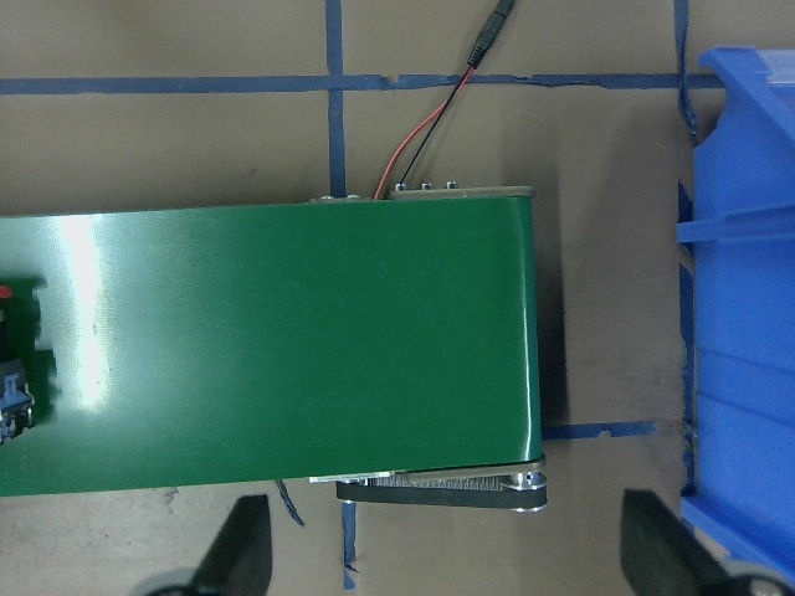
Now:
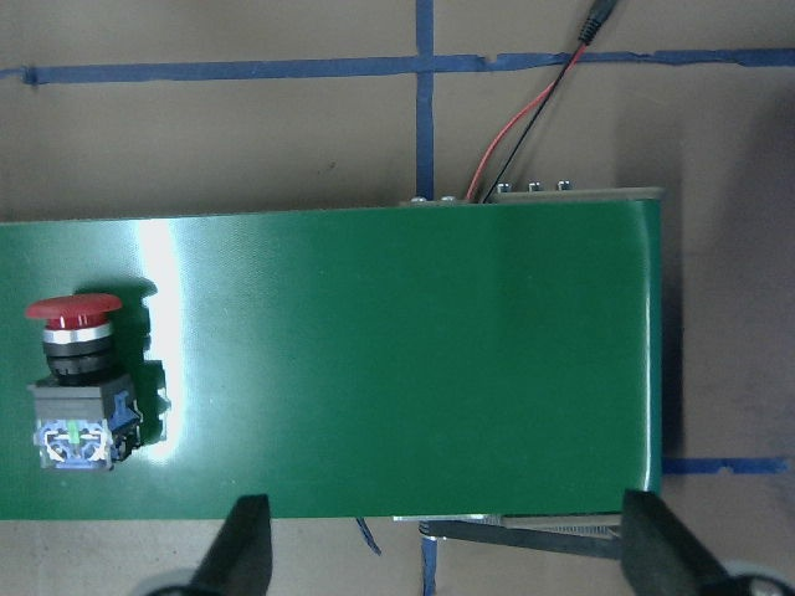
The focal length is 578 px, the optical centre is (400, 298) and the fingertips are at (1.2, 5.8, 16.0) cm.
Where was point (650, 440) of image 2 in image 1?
[530, 406]
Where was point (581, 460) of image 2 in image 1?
[472, 422]
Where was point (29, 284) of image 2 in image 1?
out of view
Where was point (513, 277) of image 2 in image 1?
[409, 264]
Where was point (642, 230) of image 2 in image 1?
[517, 222]
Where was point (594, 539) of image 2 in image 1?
[487, 491]
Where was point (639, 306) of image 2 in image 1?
[516, 289]
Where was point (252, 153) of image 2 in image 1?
[176, 159]
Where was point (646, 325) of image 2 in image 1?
[523, 306]
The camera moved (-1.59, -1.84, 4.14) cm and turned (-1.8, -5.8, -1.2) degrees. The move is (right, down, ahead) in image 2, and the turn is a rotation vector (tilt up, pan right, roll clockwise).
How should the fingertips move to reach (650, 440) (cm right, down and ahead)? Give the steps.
Match in image 1: (530, 406)
Lens distortion: small
Without the rotation = (530, 406) rotated by (1.8, 5.8, 1.2) degrees = (590, 393)
Shift in x = 590 − 650 = -60 px
Pixels from centre = 590 − 400 = 190 px
Depth = (focal length × move right − pixels from centre × move ahead) / shift = (578 × (-1.59) − 190 × 4.14) / (-60) = (-919.02 − 786.6) / (-60) = -1705.62 / (-60) = 28.4 cm
Right of the camera = (x − centre x) × depth / focal length = (650 − 400) × 28.4 / 578 = 12.3 cm
Down from the camera = (y − centre y) × depth / focal length = (440 − 298) × 28.4 / 578 = 7.0 cm
Offset = (right, down, depth) − fingertips = (12.3, 7.0, 28.4) − (1.2, 5.8, 16.0) = (11.1, 1.2, 12.4) cm
If I closed now, would that point be between the fingertips? no
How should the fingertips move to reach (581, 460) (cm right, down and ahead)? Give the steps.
Match in image 1: (472, 422)
Lens distortion: small
Without the rotation = (472, 422) rotated by (1.8, 5.8, 1.2) degrees = (529, 407)
Shift in y = 407 − 460 = -53 px
Pixels from centre = 407 − 298 = 109 px
Depth = (focal length × move down − pixels from centre × move ahead) / shift = (578 × (-1.84) − 109 × 4.14) / (-53) = (-1063.52 − 451.26) / (-53) = -1514.78 / (-53) = 28.6 cm
Right of the camera = (x − centre x) × depth / focal length = (581 − 400) × 28.6 / 578 = 9.0 cm
Down from the camera = (y − centre y) × depth / focal length = (460 − 298) × 28.6 / 578 = 8.0 cm
Offset = (right, down, depth) − fingertips = (9.0, 8.0, 28.6) − (1.2, 5.8, 16.0) = (7.8, 2.2, 12.6) cm
If I closed now, would that point be between the fingertips? no
